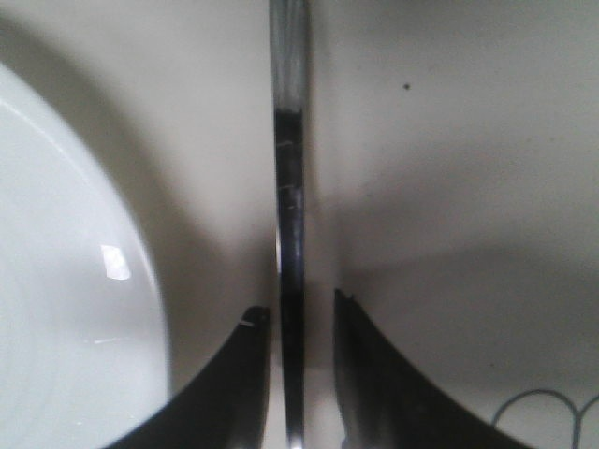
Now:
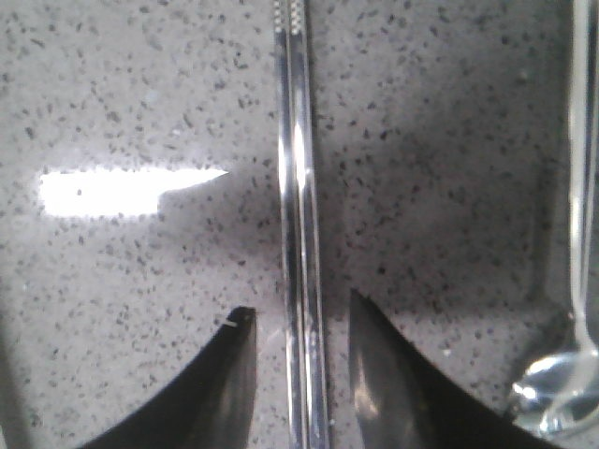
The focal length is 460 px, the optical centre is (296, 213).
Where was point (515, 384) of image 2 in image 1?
out of view
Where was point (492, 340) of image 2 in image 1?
out of view
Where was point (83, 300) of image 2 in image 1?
out of view
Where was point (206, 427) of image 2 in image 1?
on the gripper
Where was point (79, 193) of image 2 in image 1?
out of view
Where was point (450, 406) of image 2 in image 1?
on the gripper
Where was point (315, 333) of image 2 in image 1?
out of view
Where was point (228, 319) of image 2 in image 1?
on the gripper
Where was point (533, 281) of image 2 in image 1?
out of view
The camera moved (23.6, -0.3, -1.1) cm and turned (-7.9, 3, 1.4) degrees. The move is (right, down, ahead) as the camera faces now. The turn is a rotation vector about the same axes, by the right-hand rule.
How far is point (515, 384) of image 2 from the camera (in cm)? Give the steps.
Same point in image 1: out of view, so can't triangulate
Estimated depth ≈ 15.5 cm
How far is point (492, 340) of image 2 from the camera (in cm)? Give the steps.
Same point in image 1: out of view, so can't triangulate
Estimated depth ≈ 15.0 cm
